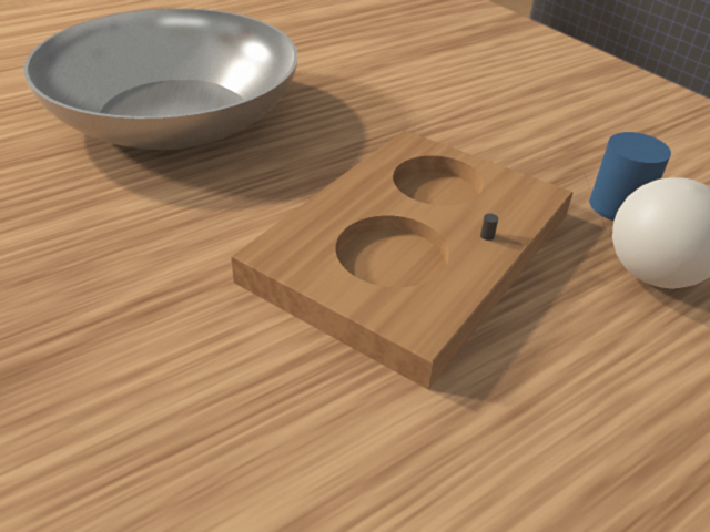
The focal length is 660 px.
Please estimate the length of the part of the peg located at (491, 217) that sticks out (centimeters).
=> 0.8
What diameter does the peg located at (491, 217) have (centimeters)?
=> 0.5
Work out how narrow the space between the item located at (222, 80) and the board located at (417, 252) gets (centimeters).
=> 5.0
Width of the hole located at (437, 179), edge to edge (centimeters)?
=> 3.7
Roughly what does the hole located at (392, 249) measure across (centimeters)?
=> 4.1
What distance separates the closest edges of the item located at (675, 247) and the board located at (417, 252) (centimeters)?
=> 2.2
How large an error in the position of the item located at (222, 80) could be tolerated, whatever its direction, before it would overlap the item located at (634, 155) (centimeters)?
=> 14.1
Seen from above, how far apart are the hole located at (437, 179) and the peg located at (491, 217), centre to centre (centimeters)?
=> 4.0
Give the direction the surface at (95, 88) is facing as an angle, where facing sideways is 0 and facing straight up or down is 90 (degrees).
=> 55
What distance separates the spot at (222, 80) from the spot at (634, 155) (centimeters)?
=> 21.2
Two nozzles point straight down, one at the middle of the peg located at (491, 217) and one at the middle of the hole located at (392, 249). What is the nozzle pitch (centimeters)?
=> 3.7
